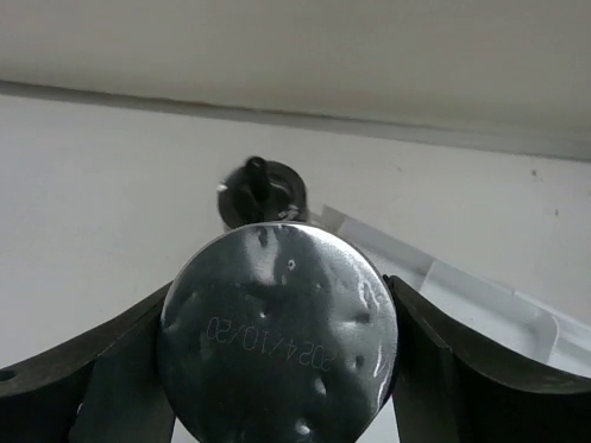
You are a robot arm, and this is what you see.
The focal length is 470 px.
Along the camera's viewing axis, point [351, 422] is 9.8 cm out.
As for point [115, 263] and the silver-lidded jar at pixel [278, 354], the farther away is point [115, 263].
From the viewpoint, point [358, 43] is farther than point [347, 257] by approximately 31.1 cm.
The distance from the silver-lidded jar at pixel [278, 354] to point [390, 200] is 36.5 cm.
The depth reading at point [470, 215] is 43.9 cm.
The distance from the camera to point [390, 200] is 45.1 cm.
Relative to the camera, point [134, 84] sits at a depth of 51.6 cm.
